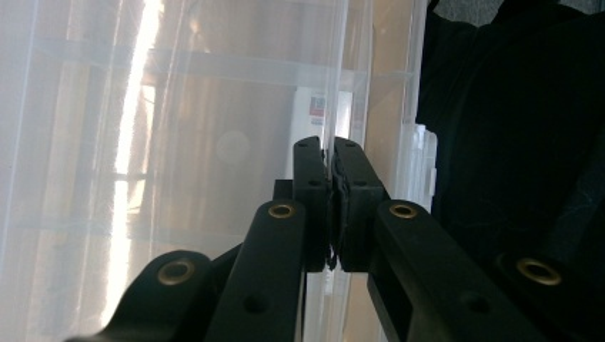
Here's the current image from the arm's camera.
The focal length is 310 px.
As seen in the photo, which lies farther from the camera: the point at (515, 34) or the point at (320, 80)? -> The point at (515, 34).
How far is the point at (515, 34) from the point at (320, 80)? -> 0.23 m.
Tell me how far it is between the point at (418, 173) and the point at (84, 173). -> 0.21 m.
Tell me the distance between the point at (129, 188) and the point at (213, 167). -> 0.06 m.
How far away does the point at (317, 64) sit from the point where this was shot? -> 0.20 m.
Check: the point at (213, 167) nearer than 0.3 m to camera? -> Yes.
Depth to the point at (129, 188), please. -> 0.20 m.
